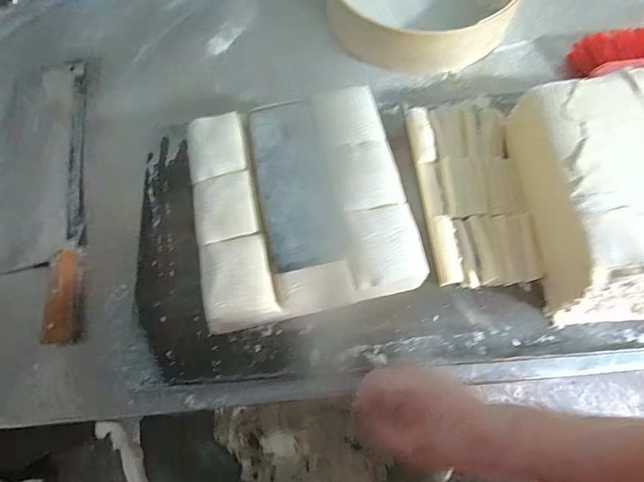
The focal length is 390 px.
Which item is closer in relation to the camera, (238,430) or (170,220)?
(170,220)

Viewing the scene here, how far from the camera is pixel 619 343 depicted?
0.449m

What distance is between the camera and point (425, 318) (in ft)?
1.501

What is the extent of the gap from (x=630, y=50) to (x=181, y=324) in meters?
0.725

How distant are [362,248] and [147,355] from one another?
0.918 feet

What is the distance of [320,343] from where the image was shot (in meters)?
0.451

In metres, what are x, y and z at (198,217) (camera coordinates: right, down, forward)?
(-0.133, -0.025, 0.422)

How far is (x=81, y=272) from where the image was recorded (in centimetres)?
50.7

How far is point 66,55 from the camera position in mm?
649

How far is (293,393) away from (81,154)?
45.2 cm

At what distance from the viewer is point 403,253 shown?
39.3 cm

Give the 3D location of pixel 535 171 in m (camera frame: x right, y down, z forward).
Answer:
(0.265, -0.087, 0.485)

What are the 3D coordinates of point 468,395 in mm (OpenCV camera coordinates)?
(116, 123, 311)

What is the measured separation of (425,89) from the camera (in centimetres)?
60.7

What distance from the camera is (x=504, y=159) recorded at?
0.510m

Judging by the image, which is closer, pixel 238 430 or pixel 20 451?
pixel 238 430

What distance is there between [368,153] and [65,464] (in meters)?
1.234

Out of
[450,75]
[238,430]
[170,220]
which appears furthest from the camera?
[238,430]

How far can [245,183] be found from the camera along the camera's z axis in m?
0.426

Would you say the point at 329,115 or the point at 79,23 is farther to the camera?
the point at 79,23

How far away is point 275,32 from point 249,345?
0.500 metres

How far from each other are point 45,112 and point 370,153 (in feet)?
1.715

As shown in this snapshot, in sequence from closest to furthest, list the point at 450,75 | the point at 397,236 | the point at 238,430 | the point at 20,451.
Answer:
the point at 397,236
the point at 450,75
the point at 238,430
the point at 20,451
